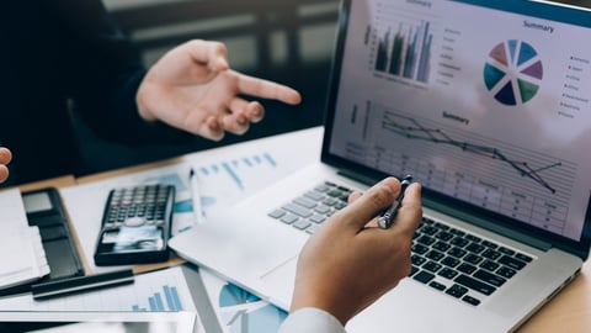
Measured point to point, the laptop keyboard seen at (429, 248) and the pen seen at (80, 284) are 0.37 metres apart.
